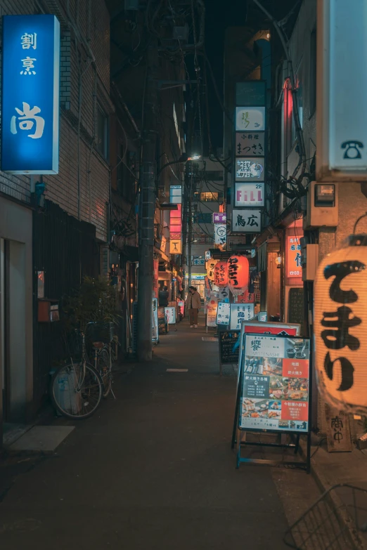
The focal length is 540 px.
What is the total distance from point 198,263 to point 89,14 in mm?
49050

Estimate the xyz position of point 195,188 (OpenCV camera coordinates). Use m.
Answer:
(1.08, -7.57, 47.66)

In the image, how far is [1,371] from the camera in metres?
7.59

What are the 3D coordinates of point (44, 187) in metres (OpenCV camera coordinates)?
(-2.29, -1.45, 8.99)

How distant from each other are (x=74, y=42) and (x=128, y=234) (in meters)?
8.34

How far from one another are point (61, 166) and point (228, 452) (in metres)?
6.40

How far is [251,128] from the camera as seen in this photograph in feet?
55.3

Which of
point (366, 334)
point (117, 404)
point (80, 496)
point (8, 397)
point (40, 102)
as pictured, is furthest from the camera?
point (117, 404)

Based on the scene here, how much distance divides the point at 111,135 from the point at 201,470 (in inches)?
500

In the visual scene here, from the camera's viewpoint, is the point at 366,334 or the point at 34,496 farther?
the point at 34,496

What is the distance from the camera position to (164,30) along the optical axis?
26.7m

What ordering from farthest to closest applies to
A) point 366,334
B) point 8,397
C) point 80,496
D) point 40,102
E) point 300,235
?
point 300,235
point 8,397
point 40,102
point 80,496
point 366,334

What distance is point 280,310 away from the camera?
16.2m

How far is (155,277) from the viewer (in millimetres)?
31094

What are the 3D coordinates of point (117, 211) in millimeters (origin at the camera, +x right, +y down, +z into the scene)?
(-2247, -2187, 18609)

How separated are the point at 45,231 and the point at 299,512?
20.4 feet

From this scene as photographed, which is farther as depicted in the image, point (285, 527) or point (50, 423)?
point (50, 423)

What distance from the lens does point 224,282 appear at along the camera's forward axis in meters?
25.0

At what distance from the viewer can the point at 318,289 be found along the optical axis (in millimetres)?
4984

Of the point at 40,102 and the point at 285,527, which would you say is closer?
the point at 285,527

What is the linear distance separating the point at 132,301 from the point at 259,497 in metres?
15.8

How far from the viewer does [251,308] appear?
712 inches

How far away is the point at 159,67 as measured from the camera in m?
17.3
